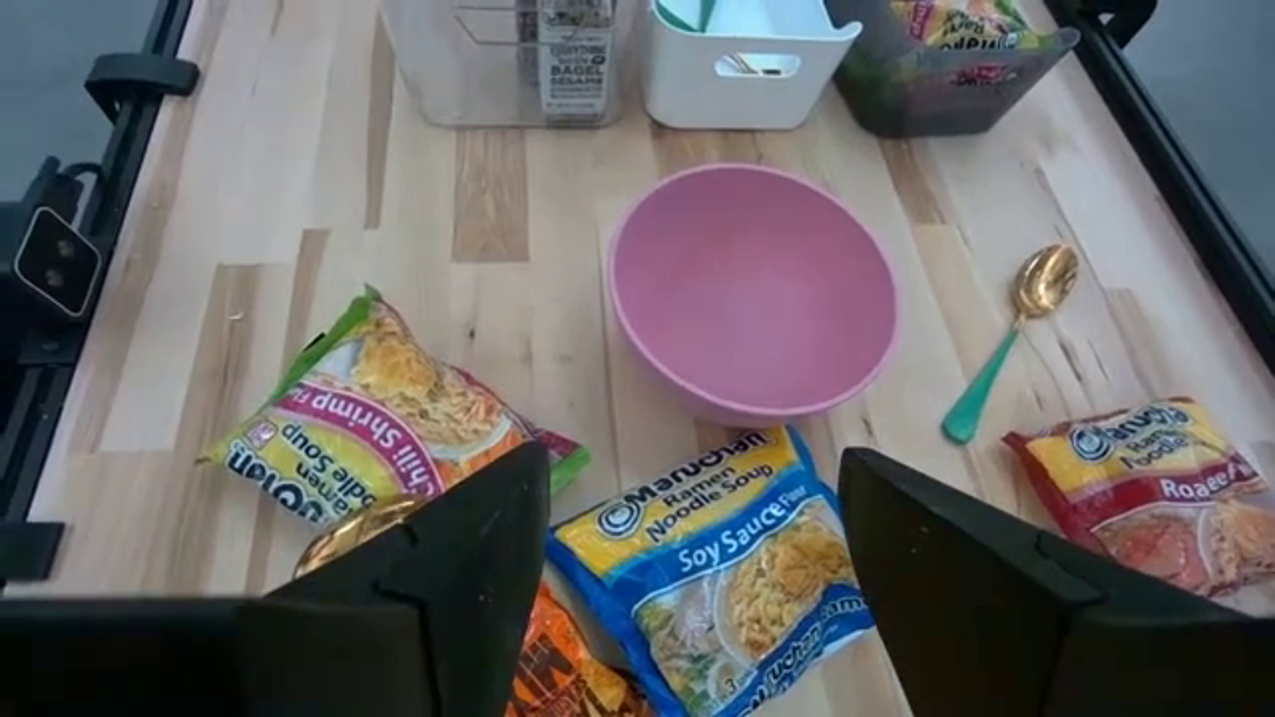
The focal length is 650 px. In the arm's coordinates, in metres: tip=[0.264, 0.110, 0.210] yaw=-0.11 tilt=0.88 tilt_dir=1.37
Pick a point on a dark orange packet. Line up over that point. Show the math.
Dark orange packet: at (568, 686)
Going straight down, the gripper lands at: (608, 631)
Error right in the picture ≈ -0.017 m
Error up in the picture ≈ -0.022 m
Picture right, in the arm's axes = (cos(yaw), sin(yaw)) = (cos(-0.11), sin(-0.11)) = (0.994, -0.110)
Picture up, in the arm's axes = (-sin(yaw), cos(yaw)) = (0.110, 0.994)
Move = error right * picture right + error up * picture up = -0.017 * (0.994, -0.110) + (-0.022) * (0.110, 0.994) = (-0.019, -0.020) m
Target = tip + move = (0.264, 0.110) + (-0.019, -0.020) = (0.245, 0.090) m
Distance to move = sqrt((-0.019)^2 + (-0.020)^2) = 0.028 m
Lined up to begin with (within 0.02 m)? 0.028 >= 0.02, so no
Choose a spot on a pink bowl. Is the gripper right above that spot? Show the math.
Pink bowl: at (750, 269)
Going straight down, the gripper lands at: (608, 631)
Error right in the picture ≈ 0.077 m
Error up in the picture ≈ 0.202 m
Picture right, in the arm's axes = (cos(yaw), sin(yaw)) = (cos(-0.11), sin(-0.11)) = (0.994, -0.110)
Picture up, in the arm's axes = (-sin(yaw), cos(yaw)) = (0.110, 0.994)
Move = error right * picture right + error up * picture up = 0.077 * (0.994, -0.110) + 0.202 * (0.110, 0.994) = (0.099, 0.192) m
Target = tip + move = (0.264, 0.110) + (0.099, 0.192) = (0.363, 0.302) m
Distance to move = sqrt(0.099^2 + 0.192^2) = 0.216 m
Lined up (within 0.02 m)? 0.216 >= 0.02, so no
